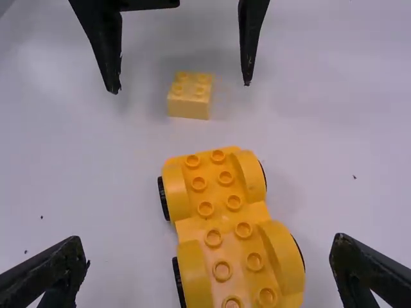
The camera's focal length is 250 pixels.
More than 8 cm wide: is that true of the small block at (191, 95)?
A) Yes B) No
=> B)
